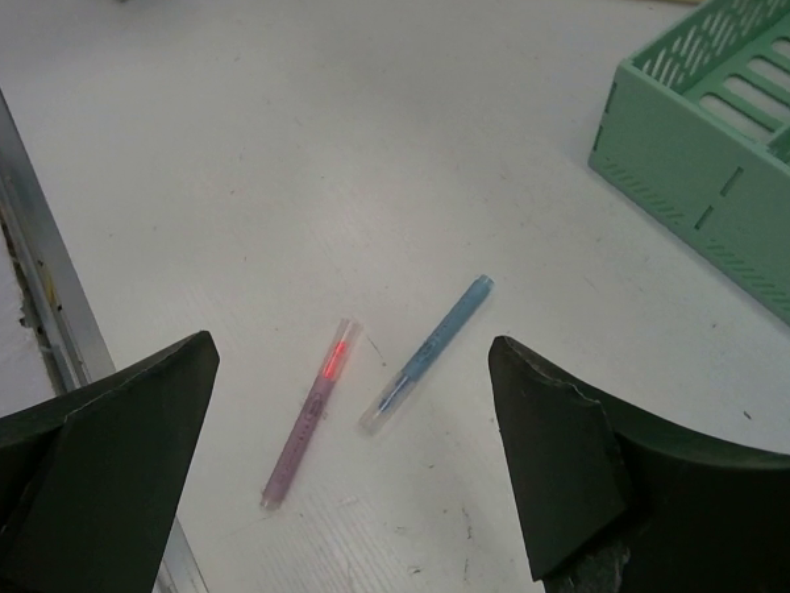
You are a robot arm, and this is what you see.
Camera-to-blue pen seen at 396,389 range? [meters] 0.309
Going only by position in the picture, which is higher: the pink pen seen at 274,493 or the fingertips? the fingertips
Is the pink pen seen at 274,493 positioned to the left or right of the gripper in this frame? left
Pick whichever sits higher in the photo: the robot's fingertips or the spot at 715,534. the robot's fingertips
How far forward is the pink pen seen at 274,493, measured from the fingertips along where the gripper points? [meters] 0.015
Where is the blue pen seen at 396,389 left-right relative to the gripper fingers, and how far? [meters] right: 0.020
